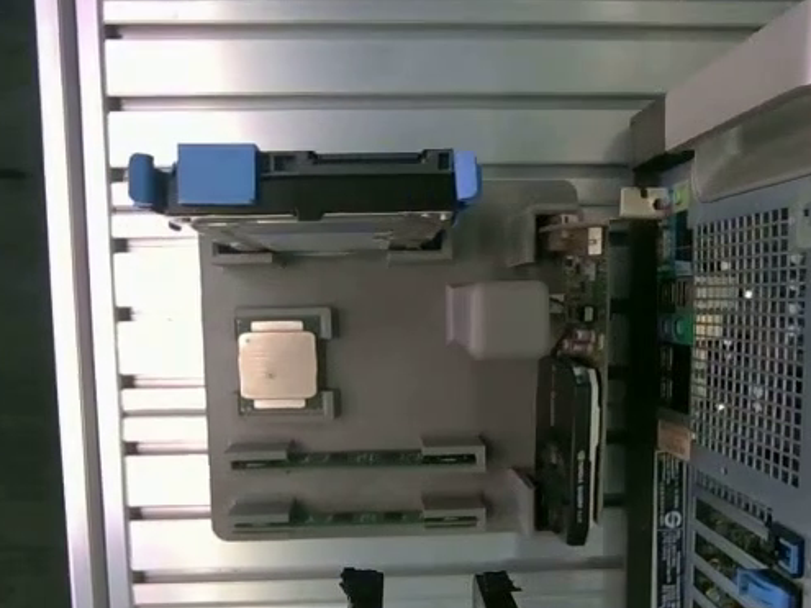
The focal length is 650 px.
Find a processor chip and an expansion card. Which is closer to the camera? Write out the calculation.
Processor chip: at (280, 364), depth ~ 35.9 cm
Expansion card: at (570, 444), depth ~ 31.2 cm
Depths: 31.2 < 35.9
Closer: expansion card
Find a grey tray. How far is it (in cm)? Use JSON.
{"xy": [400, 382], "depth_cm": 37.5}
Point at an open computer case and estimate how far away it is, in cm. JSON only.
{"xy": [792, 333], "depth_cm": 25.1}
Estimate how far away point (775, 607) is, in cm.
25.9
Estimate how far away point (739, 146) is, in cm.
29.3
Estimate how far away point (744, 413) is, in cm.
28.8
